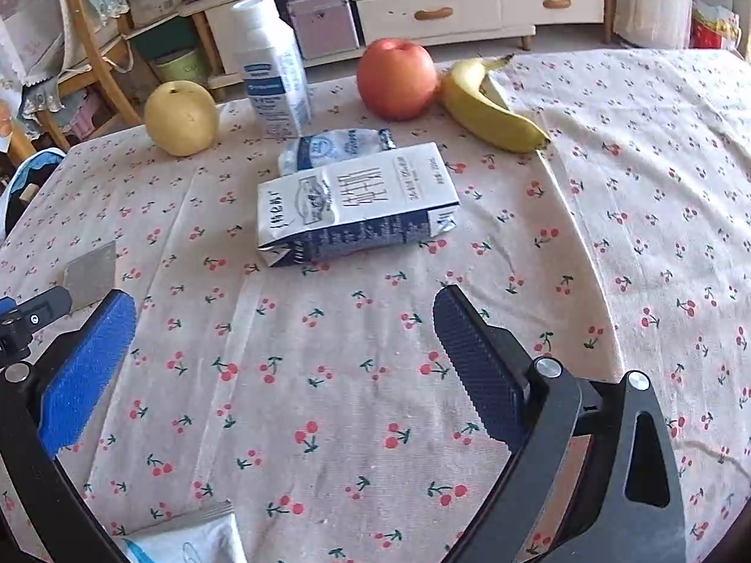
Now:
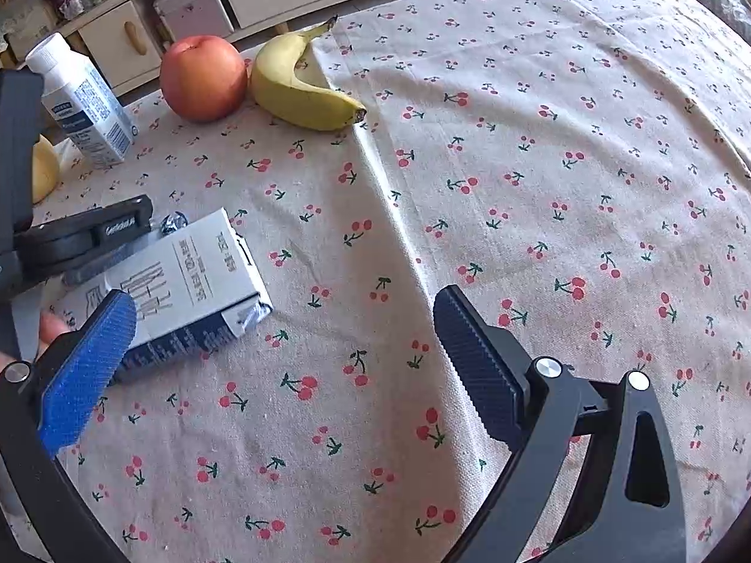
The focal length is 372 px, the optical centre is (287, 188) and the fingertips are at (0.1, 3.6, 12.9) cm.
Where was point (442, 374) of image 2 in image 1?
[613, 354]
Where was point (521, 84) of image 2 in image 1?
[655, 147]
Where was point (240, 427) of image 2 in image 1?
[439, 394]
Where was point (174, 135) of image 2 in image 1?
[359, 124]
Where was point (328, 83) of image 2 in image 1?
[511, 111]
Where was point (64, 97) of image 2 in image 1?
[266, 58]
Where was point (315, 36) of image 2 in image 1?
[491, 69]
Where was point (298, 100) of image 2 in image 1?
[494, 119]
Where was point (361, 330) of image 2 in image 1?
[549, 315]
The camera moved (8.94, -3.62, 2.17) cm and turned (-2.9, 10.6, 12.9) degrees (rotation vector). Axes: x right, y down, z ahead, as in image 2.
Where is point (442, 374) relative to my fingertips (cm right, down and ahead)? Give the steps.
Match in image 1: (613, 354)
Lens distortion: significant, but it mostly cancels in the depth
With the camera's turn undone = (613, 354) rotated by (2.9, -10.6, -12.9) degrees = (525, 254)
Shift in y = 254 − 374 = -120 px
Pixels from centre = 254 − 188 = 66 px
Depth = (focal length × move down − pixels from centre × move ahead) / shift = (372 × (-3.62) − 66 × 2.17) / (-120) = (-1346.64 − 143.22) / (-120) = -1489.86 / (-120) = 12.4 cm
Right of the camera ≈ 6.1 cm
Down from the camera ≈ 7.3 cm
From the fingertips = (right, down, depth) − fingertips = (6.1, 7.3, 12.4) − (0.1, 3.6, 12.9) = (6.0, 3.7, -0.5) cm
Would the fingertips close on that exact spot? no
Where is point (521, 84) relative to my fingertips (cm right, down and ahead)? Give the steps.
Match in image 1: (655, 147)
Lens distortion: too large to triangulate
Estimated depth ≈ 22.9 cm
Right of the camera ≈ 17.4 cm
Down from the camera ≈ -7.8 cm
From the fingertips = (right, down, depth) − fingertips = (17.4, -7.8, 22.9) − (0.1, 3.6, 12.9) = (17.3, -11.4, 10.0) cm
Would the fingertips close on that exact spot? no
